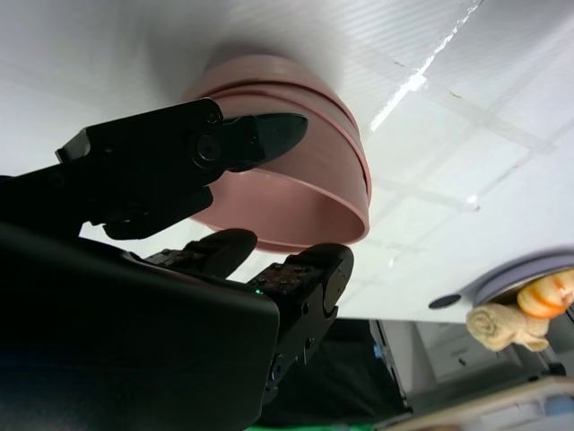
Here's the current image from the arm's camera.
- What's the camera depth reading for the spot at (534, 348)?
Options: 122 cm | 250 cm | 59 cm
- 59 cm
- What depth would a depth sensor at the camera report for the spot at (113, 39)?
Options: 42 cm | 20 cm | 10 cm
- 20 cm
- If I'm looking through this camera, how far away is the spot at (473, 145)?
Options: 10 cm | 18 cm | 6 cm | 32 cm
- 32 cm
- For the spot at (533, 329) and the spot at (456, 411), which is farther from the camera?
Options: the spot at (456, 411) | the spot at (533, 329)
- the spot at (456, 411)
